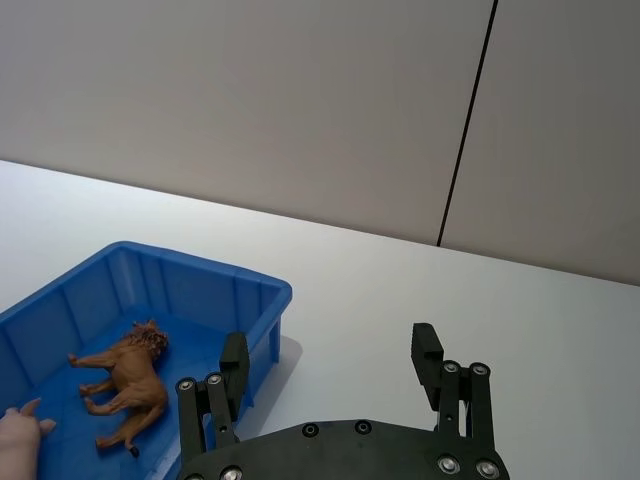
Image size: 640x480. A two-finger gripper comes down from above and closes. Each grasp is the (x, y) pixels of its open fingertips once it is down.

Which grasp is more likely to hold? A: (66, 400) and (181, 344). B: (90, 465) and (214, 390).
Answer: A

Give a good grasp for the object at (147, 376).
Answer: [[72, 423], [173, 372]]

